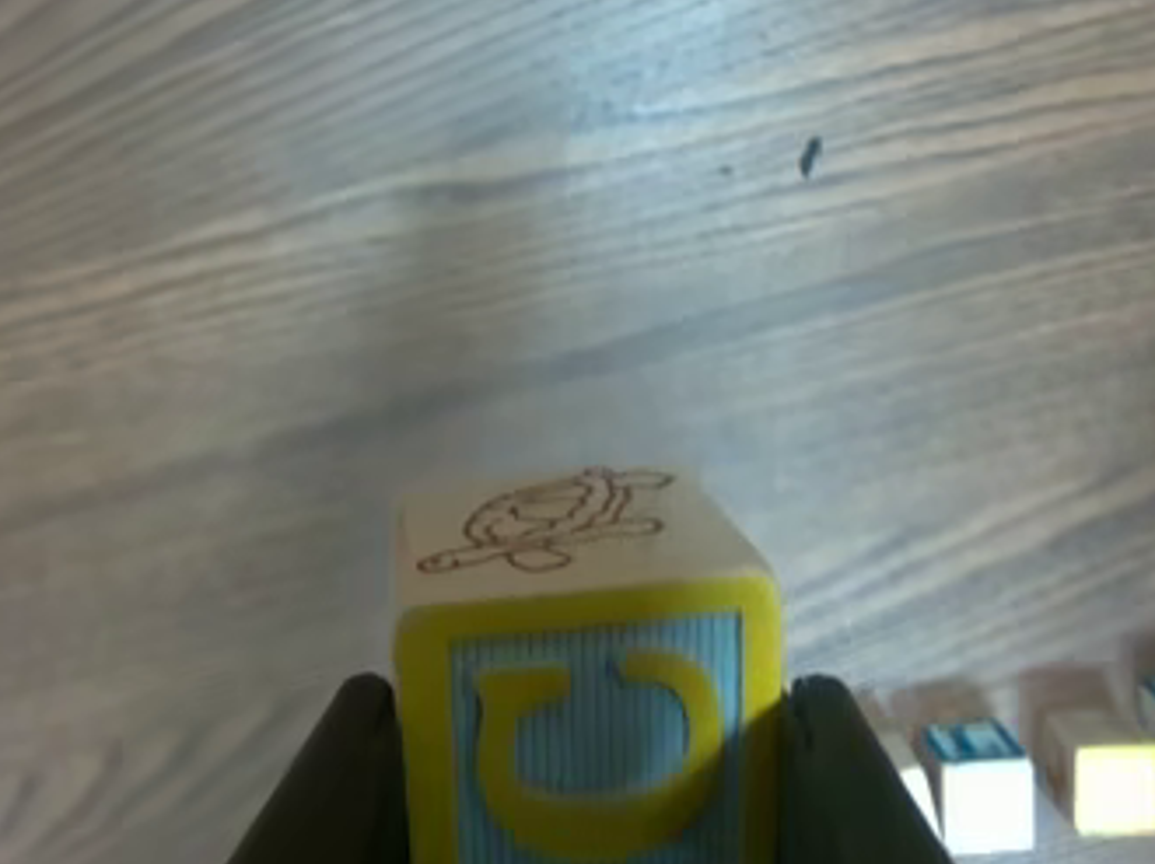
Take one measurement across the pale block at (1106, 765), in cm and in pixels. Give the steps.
Actual span ≈ 4.0 cm
Edge pixels: (1106, 711), (1106, 834)
Apparent span = 834 − 711 = 123 px
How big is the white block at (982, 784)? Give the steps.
Actual span ≈ 4.2 cm
Edge pixels: (975, 721), (990, 853)
Apparent span = √((990 − 975)² + (853 − 721)²) = 133 px
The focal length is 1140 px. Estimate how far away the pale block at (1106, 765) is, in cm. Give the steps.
Distance from the camera = focal length × actual span ÷ apparent span = 1140 × 4.0 ÷ 123 = 37.1 cm
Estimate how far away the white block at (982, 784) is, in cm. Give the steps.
Distance from the camera = focal length × actual span ÷ apparent span = 1140 × 4.2 ÷ 133 = 36.0 cm
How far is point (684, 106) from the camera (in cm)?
37.4
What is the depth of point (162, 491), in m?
0.384
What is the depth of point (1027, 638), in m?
0.402
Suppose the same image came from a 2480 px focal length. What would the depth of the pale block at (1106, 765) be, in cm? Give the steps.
Distance from the camera = focal length × actual span ÷ apparent span = 2480 × 4.0 ÷ 123 = 80.7 cm
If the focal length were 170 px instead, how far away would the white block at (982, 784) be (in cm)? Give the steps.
Distance from the camera = focal length × actual span ÷ apparent span = 170 × 4.2 ÷ 133 = 5.4 cm
